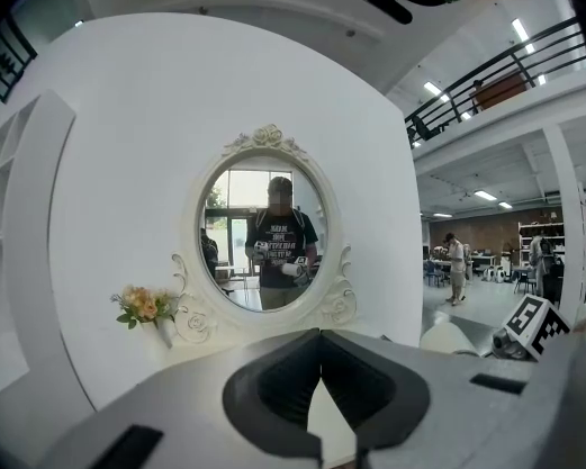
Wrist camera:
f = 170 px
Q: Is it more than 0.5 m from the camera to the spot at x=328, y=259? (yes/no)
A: Yes.
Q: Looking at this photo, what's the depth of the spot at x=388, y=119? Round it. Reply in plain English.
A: The depth is 0.78 m.
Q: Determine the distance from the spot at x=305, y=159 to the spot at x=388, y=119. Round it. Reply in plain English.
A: Roughly 0.65 m.
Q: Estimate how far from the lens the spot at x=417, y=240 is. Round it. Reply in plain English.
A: 0.74 m or so.
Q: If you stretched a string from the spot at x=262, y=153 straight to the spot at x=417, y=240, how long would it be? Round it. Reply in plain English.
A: Best guess: 0.84 m.
